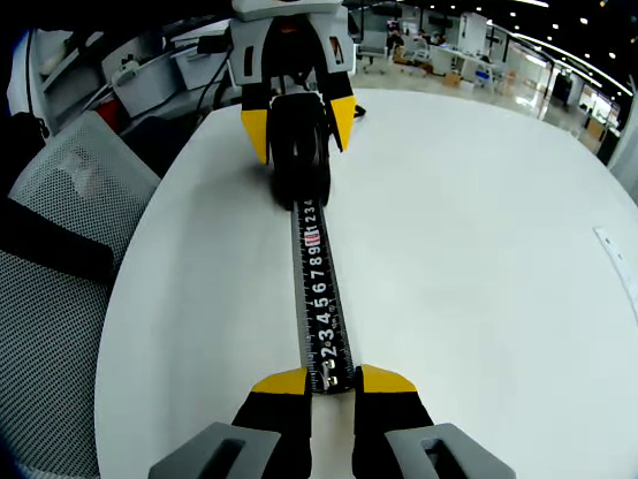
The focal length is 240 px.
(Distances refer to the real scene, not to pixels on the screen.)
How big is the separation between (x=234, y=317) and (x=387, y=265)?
0.111m

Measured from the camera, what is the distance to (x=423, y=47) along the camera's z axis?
3094 millimetres

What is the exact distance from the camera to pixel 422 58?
3208 millimetres

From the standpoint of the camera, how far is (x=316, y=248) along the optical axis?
0.165 metres

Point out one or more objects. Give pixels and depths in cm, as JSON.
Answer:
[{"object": "case", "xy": [299, 144], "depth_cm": 18.2}]

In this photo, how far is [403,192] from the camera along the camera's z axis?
213 millimetres

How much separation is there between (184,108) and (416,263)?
1.115 m

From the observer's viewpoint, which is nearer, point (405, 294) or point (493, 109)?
point (405, 294)

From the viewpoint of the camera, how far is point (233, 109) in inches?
16.74

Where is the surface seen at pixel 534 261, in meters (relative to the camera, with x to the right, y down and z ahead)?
(0.191, 0.018, 0.153)

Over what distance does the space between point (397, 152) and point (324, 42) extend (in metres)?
0.152

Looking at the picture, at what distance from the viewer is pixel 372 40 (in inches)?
120.39

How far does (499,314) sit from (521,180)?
0.209 meters

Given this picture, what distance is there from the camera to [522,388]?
95 mm

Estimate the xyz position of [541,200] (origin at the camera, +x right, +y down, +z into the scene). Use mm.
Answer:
(270, -51, 202)

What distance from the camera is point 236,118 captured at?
38.3 centimetres

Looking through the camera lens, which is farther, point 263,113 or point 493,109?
point 493,109

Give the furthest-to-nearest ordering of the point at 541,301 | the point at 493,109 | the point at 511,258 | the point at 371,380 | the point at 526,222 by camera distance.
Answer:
1. the point at 493,109
2. the point at 526,222
3. the point at 511,258
4. the point at 541,301
5. the point at 371,380
